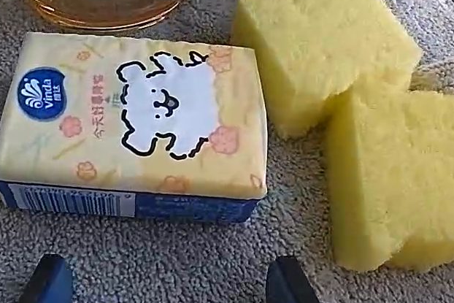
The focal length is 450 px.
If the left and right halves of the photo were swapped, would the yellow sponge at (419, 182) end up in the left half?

Yes

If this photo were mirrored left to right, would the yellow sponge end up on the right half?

No

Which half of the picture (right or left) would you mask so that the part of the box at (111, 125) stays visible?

Right

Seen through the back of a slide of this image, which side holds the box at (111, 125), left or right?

Right

